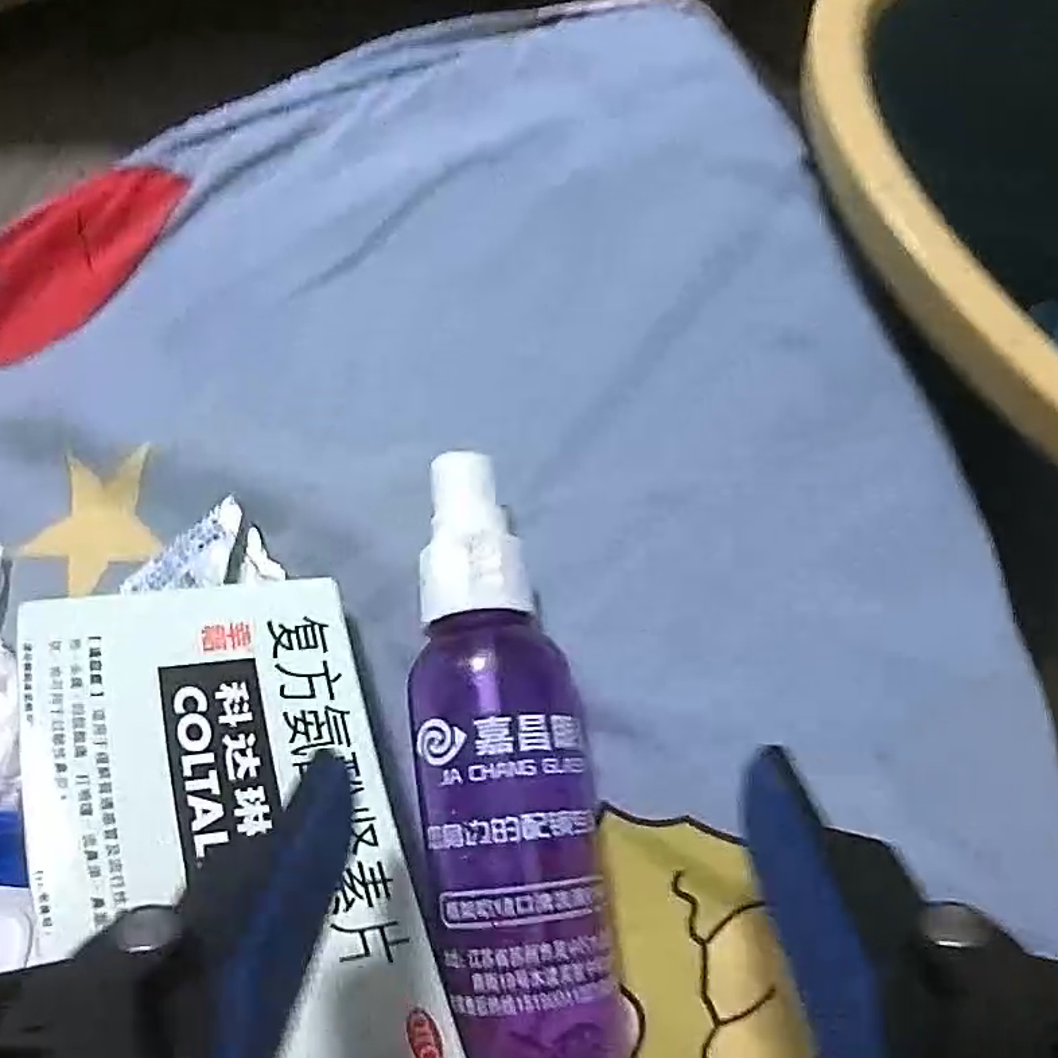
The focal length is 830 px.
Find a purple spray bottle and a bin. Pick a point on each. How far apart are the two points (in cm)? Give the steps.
Purple spray bottle: at (496, 710), depth ≈ 14.6 cm
Bin: at (1049, 120), depth ≈ 26.9 cm
Difference across the image ≈ 31.2 cm
Depth difference = 26.9 − 14.6 = 12.3 cm
Total distance = √(difference across the image² + depth difference²) = √(31.2² + 12.3²) = 33.5 cm
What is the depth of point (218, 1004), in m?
0.067
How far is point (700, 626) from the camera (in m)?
0.170
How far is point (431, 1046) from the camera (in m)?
0.123
